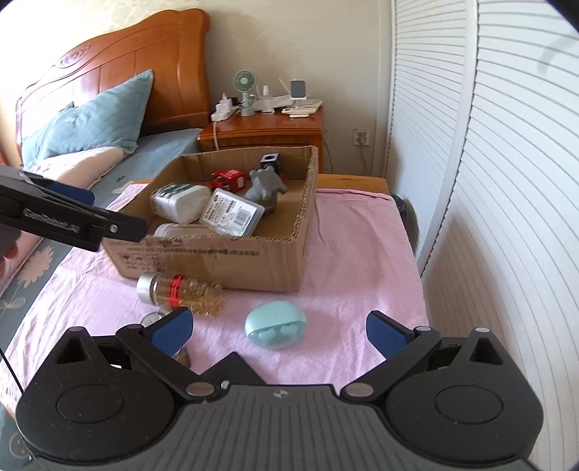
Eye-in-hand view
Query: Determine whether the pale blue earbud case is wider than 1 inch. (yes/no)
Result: yes
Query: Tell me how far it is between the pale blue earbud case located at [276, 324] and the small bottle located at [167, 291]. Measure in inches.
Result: 4.6
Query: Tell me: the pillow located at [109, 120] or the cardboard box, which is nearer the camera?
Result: cardboard box
